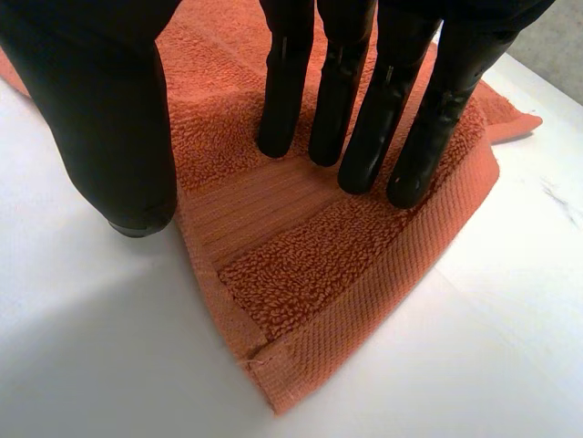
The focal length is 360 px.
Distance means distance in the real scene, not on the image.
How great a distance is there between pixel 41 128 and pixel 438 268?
0.17 metres

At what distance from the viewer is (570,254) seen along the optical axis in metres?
0.20

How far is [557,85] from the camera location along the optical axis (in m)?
0.53

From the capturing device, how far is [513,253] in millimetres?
183

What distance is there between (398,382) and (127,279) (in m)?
0.09

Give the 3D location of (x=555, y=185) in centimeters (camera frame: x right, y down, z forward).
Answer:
(19.4, -2.2, 25.8)

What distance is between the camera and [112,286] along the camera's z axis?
0.11 meters

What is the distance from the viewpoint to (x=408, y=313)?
0.445 feet

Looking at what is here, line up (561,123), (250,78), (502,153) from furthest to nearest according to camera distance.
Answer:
1. (561,123)
2. (502,153)
3. (250,78)

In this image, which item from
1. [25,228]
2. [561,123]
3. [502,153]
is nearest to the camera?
[25,228]

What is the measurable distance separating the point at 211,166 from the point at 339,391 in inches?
3.82

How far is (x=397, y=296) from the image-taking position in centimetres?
13.6

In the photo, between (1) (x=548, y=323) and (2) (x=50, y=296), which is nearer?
(2) (x=50, y=296)

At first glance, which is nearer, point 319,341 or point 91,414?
point 91,414

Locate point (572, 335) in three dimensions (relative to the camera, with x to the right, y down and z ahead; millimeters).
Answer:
(128, 54, 160)

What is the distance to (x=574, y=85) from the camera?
1.691 ft

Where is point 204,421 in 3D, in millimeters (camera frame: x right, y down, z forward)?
(-23, 55, 97)

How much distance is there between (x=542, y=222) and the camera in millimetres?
216

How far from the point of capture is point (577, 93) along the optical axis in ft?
1.69

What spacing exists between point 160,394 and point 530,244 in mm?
197

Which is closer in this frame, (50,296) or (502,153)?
(50,296)

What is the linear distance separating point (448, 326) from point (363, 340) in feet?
0.13

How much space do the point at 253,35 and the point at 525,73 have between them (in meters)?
0.46
